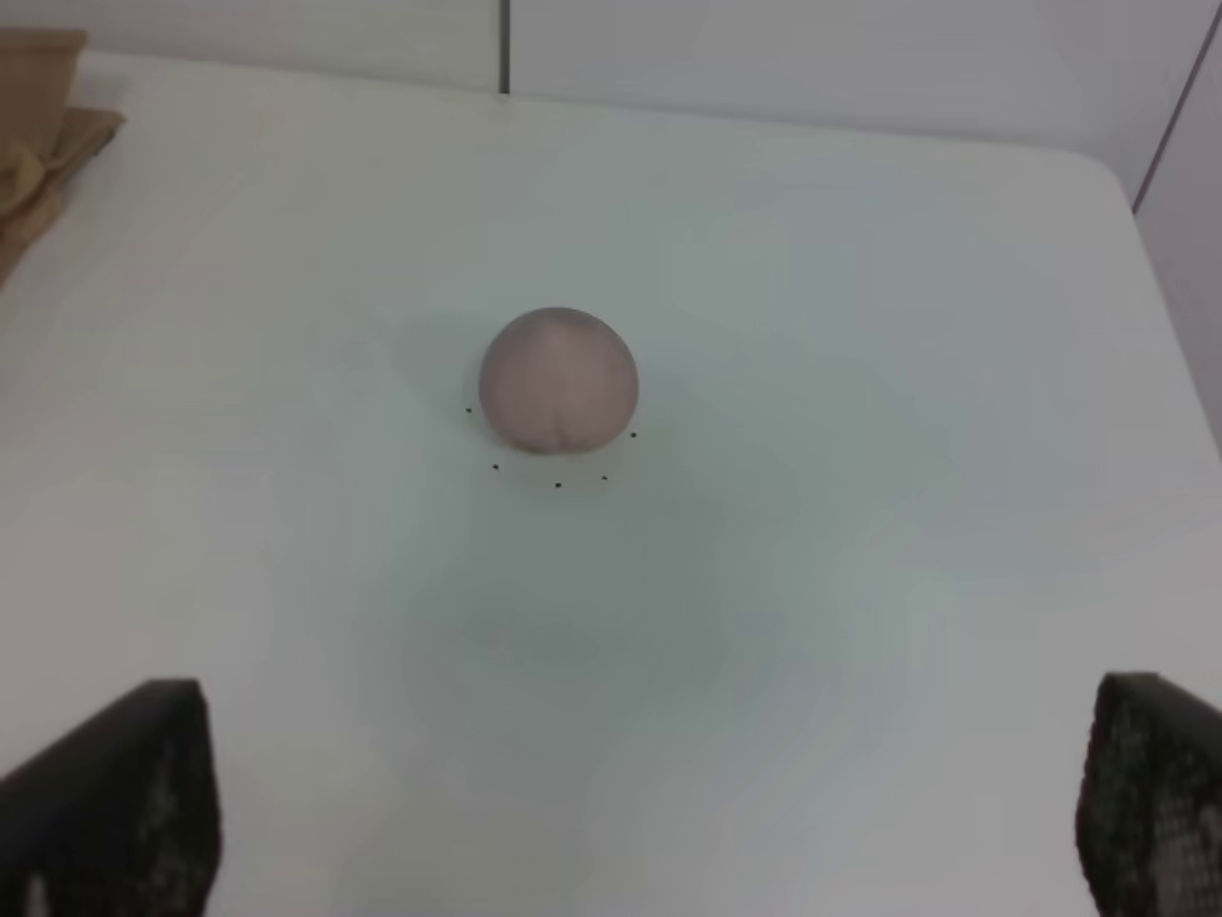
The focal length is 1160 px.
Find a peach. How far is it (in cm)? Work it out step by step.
Location: (554, 383)
Edges: (480, 381), (636, 381)
Size in the image = 636 - 480 = 156 px
Real size ~ 6.7 cm
Distance = focal length * real size / size in the image = 1160 * 6.7 / 156 = 49.8 cm
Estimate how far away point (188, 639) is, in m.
0.440
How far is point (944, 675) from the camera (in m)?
0.447
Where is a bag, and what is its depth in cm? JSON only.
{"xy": [37, 113], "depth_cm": 60.9}
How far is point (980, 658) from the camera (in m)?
0.453
